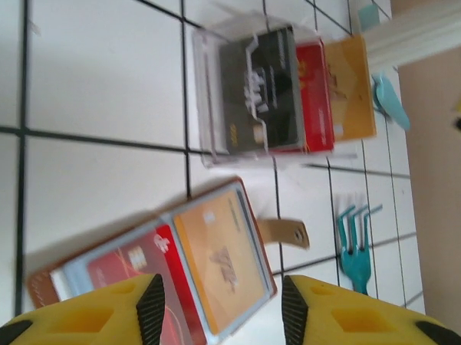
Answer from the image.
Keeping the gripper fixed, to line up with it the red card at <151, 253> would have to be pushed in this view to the right.
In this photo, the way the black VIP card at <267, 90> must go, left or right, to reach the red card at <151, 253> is left.
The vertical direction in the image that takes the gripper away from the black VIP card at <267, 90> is down.
